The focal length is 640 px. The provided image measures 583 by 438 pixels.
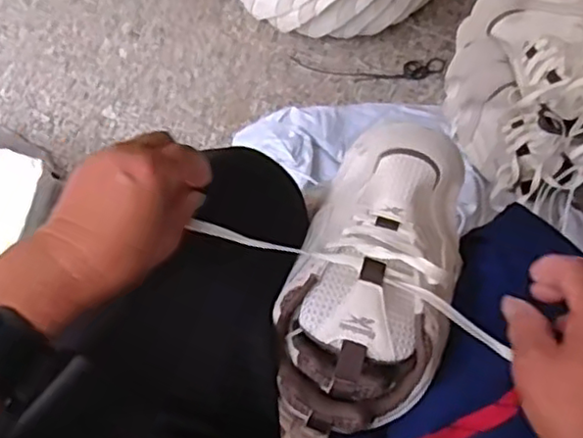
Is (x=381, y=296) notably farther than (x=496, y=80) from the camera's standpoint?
No

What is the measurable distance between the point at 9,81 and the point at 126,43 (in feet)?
0.63

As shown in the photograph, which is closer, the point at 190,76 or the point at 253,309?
the point at 253,309

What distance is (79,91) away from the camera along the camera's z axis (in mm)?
943

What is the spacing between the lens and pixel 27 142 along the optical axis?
89.6 centimetres

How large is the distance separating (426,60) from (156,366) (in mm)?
776

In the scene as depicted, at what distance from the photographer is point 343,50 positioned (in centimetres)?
103.0

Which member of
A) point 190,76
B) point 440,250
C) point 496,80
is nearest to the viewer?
point 440,250

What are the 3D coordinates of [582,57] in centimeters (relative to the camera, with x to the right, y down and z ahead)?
(31.3, -17.7, 75.2)

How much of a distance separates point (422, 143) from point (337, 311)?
0.464 feet

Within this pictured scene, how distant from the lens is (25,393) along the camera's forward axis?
33.3cm

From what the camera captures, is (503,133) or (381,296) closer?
(381,296)

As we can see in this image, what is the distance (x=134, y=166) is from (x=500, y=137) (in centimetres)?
64.7

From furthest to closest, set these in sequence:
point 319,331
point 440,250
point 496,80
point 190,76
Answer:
1. point 190,76
2. point 496,80
3. point 440,250
4. point 319,331

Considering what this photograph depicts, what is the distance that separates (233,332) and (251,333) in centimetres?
1.3

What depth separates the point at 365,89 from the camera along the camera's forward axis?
1004mm

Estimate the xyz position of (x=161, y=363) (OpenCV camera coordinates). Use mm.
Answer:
(-85, 93, 401)

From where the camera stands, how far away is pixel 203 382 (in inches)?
15.87

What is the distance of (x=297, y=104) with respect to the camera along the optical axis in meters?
0.98

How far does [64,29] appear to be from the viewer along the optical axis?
3.162 feet

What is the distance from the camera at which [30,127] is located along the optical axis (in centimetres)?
90.8

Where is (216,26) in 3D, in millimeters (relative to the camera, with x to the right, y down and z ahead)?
(-123, -305, 1004)

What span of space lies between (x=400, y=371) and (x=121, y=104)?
666mm
